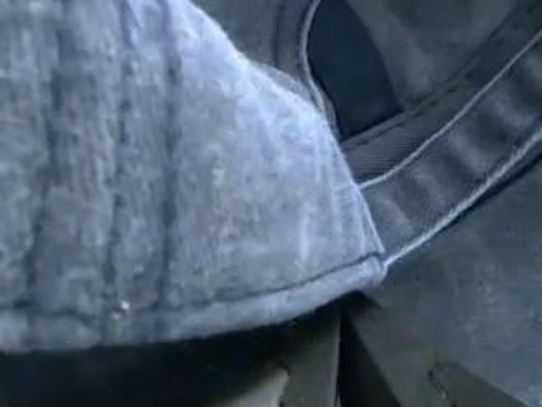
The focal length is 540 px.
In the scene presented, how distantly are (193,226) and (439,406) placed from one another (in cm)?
3.7

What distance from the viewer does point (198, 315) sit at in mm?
70

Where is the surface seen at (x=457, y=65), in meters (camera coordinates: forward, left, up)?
(0.116, -0.041, 0.030)

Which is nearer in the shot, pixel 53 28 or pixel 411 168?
pixel 53 28

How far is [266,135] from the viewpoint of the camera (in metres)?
0.08

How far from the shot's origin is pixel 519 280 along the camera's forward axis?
112mm

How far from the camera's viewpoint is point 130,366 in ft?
0.25

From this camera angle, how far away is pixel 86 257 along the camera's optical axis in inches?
2.45

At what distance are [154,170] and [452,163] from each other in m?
0.07

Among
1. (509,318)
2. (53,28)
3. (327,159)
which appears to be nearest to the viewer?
(53,28)

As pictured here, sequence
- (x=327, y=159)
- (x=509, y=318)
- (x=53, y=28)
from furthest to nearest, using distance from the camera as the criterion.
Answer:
(x=509, y=318) → (x=327, y=159) → (x=53, y=28)

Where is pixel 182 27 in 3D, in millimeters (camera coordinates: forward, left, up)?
(69, 11, 22)

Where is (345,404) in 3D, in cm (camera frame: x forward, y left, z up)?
(8.9, -1.3, -3.4)

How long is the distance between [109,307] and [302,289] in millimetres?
29

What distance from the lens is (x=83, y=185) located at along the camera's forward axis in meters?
0.06

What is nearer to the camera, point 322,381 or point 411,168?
point 322,381

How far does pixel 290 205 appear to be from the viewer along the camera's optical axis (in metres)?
0.08

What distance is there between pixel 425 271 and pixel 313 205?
0.123 feet

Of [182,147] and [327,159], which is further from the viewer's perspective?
[327,159]

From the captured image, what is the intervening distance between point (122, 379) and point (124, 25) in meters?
0.05

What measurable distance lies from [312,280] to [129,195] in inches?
1.25

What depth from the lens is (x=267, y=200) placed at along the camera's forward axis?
0.253 ft

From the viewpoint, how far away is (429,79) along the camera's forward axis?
0.12m
